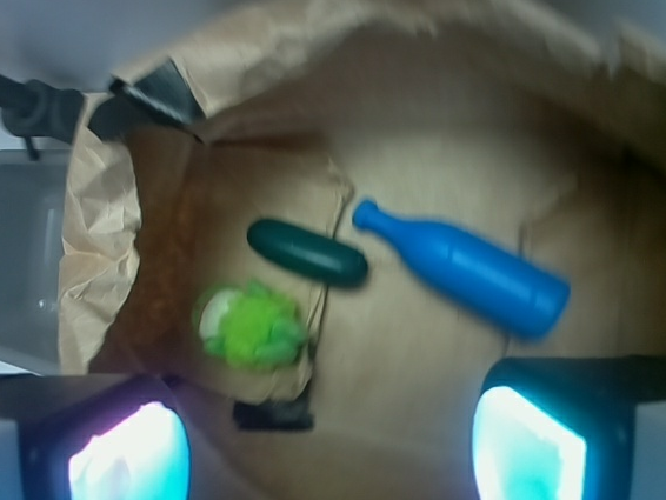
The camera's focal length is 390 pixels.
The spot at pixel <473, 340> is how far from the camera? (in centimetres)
21.0
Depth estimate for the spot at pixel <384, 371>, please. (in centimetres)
21.8
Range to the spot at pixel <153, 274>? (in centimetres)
22.9
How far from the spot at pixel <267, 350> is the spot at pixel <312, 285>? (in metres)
0.049
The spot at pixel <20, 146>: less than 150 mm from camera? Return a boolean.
False
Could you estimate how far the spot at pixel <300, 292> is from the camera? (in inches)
8.9
